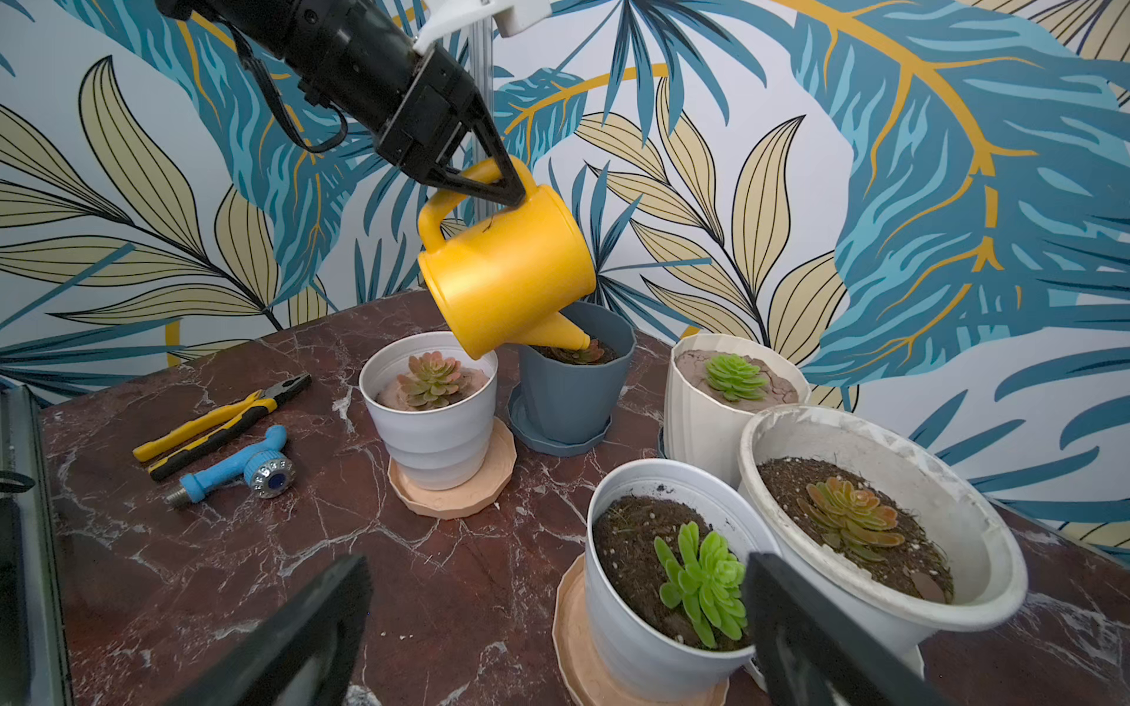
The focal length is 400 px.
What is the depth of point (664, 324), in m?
0.716
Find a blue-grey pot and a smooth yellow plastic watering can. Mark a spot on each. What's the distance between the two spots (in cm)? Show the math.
Blue-grey pot: pixel (571, 395), depth ≈ 41.7 cm
Smooth yellow plastic watering can: pixel (504, 275), depth ≈ 32.1 cm
Gap in the image plane ≈ 11.7 cm
Depth gap = 41.7 - 32.1 = 9.6 cm
Straight-line distance = √(gap in the image plane² + depth gap²) = √(11.7² + 9.6²) = 15.1 cm
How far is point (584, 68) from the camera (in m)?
0.654
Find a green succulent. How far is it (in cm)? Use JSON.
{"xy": [739, 378], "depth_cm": 40.8}
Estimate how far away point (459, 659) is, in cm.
30.2
